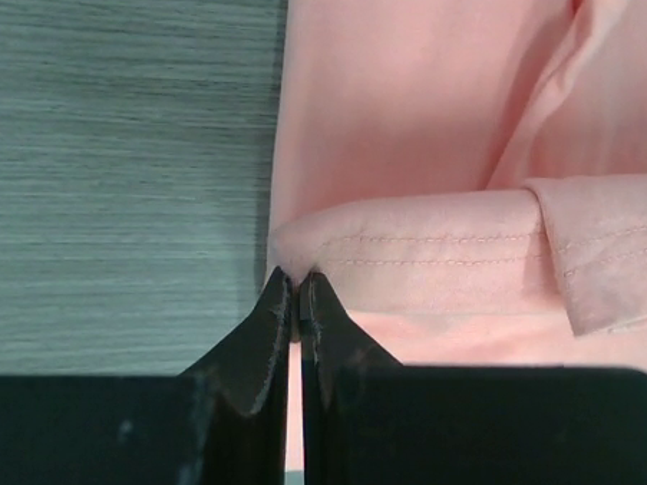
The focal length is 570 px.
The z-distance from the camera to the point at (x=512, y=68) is 19.5cm.
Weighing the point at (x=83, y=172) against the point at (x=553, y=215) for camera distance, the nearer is the point at (x=553, y=215).
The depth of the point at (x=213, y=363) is 8.7cm.
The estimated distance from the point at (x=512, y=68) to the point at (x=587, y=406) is 18.2cm.
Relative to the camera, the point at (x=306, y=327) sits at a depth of 10.2cm.
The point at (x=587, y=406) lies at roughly 3.4cm from the camera.
